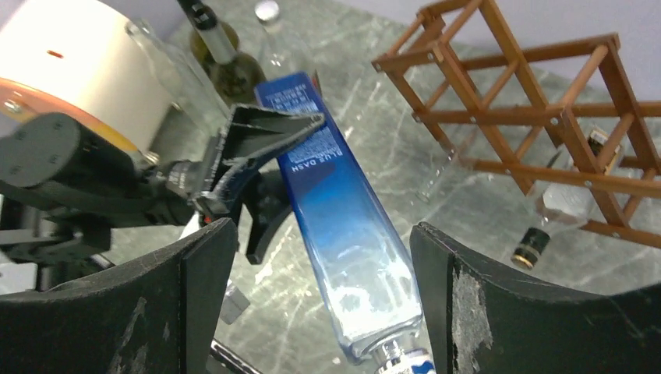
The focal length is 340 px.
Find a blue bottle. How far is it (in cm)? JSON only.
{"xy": [358, 256], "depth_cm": 22.6}
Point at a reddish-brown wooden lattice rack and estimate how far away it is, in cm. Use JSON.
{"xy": [549, 117], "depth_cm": 36.3}
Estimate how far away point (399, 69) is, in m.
0.470
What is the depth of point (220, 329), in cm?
53.6
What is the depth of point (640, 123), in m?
0.422
